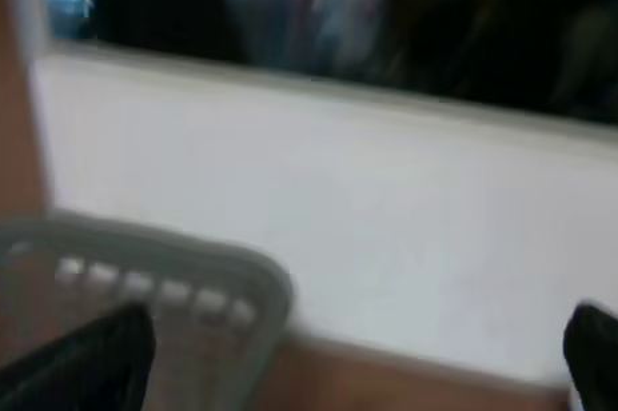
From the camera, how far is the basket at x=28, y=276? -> ~388 millimetres
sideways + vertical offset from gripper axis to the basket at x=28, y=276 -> left by 297 millimetres and down by 184 millimetres
